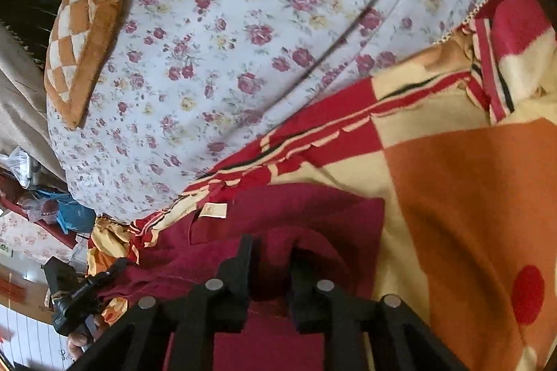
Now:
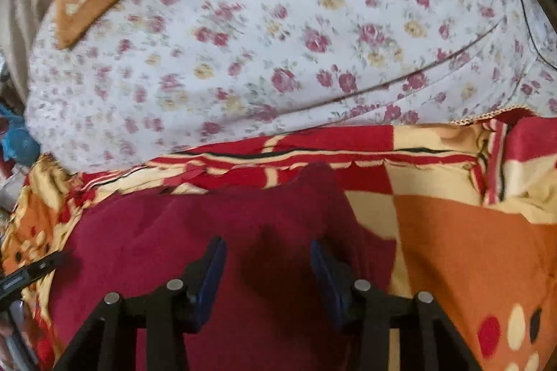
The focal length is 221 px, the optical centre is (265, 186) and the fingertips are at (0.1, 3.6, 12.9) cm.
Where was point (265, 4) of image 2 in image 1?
[206, 24]
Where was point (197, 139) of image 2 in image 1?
[211, 160]
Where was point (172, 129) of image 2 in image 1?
[187, 159]
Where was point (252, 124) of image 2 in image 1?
[246, 130]
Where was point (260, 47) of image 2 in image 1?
[219, 63]
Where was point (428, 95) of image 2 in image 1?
[391, 27]
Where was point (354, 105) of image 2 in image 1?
[322, 74]
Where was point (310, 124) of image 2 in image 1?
[294, 109]
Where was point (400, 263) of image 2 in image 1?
[401, 224]
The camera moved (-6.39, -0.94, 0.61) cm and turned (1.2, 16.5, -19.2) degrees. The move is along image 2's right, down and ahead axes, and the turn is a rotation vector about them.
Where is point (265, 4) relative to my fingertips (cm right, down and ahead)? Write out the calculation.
In image 1: (206, 24)
Lens distortion: large, but it mostly cancels out here
Without the rotation = (206, 24) rotated by (-1.2, -16.5, 19.2) degrees = (197, -5)
Parallax in x = 197 - 265 = -68 px
Pixels from centre = 197 - 265 = -68 px
Depth = (focal length * move right - pixels from centre * move ahead) / parallax = (221 * (-6.39) - (-68) * 0.61) / (-68) = (-1412.19 - (-41.48)) / (-68) = -1370.71 / (-68) = 20.2 cm
Right of the camera ~ 0.0 cm
Down from the camera ~ -22.2 cm
From the fingertips = (right, down, depth) - fingertips = (0.0, -22.2, 20.2) - (0.1, 3.6, 12.9) = (-0.1, -25.8, 7.3) cm
Would closing now pinch that exact spot? no
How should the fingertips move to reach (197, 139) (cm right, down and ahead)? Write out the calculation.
In image 1: (211, 160)
Lens distortion: small
Without the rotation = (211, 160) rotated by (-1.2, -16.5, 19.2) degrees = (151, 132)
Parallax in x = 151 - 197 = -46 px
Pixels from centre = 151 - 265 = -114 px
Depth = (focal length * move right - pixels from centre * move ahead) / parallax = (221 * (-6.39) - (-114) * 0.61) / (-46) = (-1412.19 - (-69.54)) / (-46) = -1342.65 / (-46) = 29.2 cm
Right of the camera ~ -9.4 cm
Down from the camera ~ -6.4 cm
From the fingertips = (right, down, depth) - fingertips = (-9.4, -6.4, 29.2) - (0.1, 3.6, 12.9) = (-9.5, -10.0, 16.3) cm
Would closing now pinch that exact spot? no
